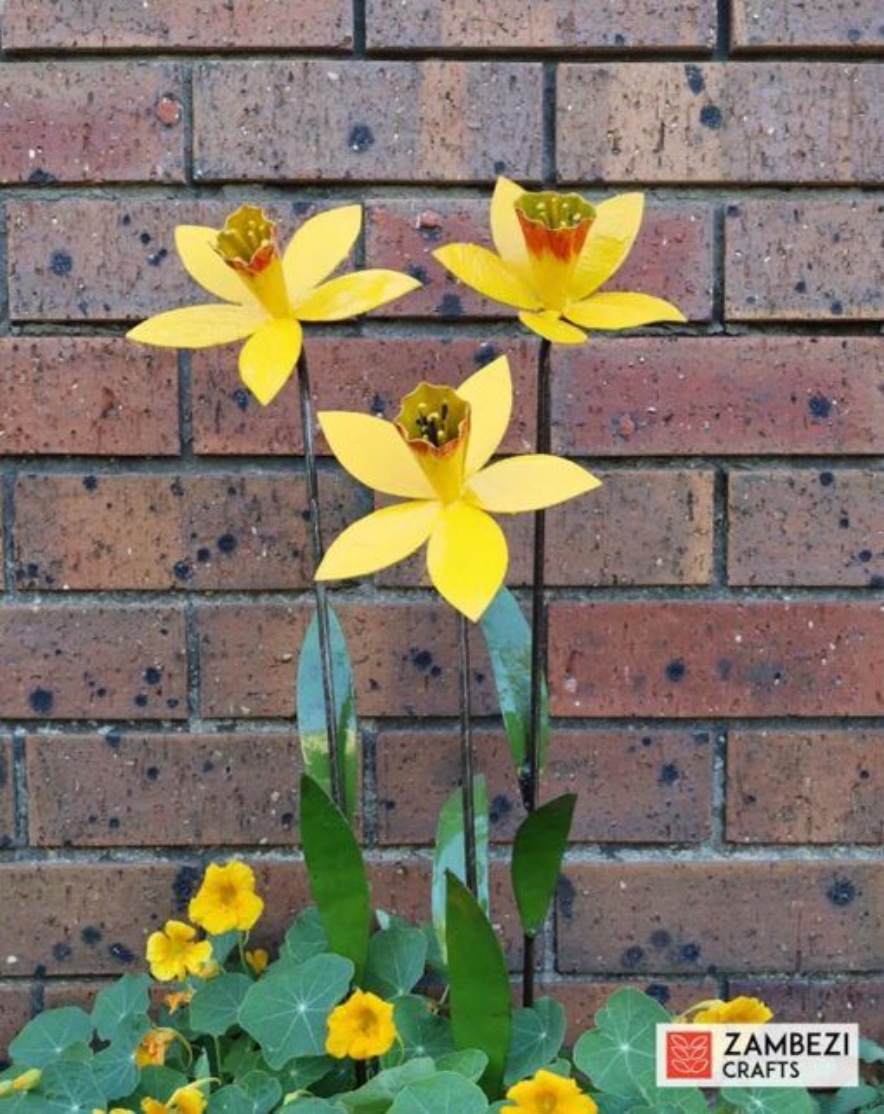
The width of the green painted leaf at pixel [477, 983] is 1.3 inches.
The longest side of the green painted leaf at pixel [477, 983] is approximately 5.1 inches.
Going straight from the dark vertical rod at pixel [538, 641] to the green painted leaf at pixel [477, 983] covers 8.0 inches.
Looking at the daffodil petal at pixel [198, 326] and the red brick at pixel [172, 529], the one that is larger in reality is the red brick.
